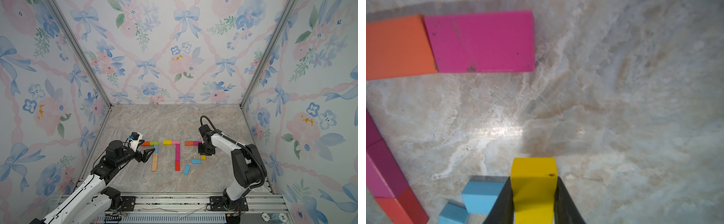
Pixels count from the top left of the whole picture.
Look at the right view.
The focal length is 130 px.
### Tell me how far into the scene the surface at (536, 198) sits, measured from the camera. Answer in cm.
8.3 centimetres

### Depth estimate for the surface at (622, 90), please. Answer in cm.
9.0 centimetres

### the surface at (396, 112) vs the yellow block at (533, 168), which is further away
the surface at (396, 112)

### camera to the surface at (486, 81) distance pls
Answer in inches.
3.8 inches

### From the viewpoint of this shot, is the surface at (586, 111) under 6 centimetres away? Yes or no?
no

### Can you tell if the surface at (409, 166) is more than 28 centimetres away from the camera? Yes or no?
no

